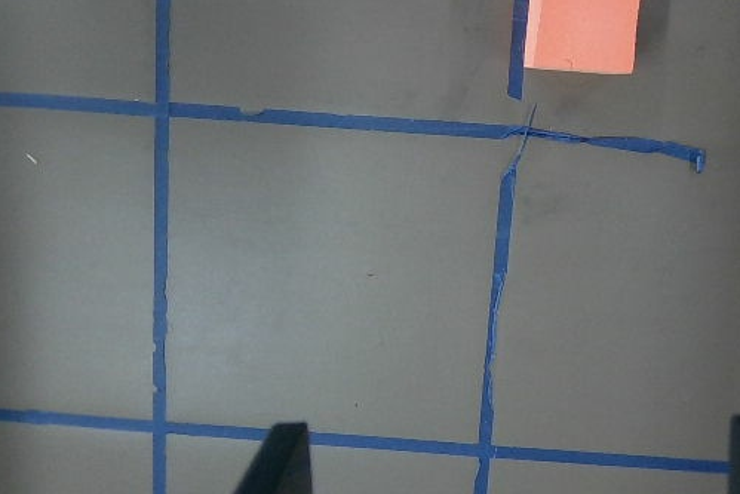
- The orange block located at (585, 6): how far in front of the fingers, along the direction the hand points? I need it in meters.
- Approx. 0.265 meters.
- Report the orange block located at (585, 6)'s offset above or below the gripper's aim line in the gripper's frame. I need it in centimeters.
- Shift 13.9 centimeters up.
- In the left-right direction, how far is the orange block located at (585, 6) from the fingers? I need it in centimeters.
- Best guess: 5.7 centimeters right.
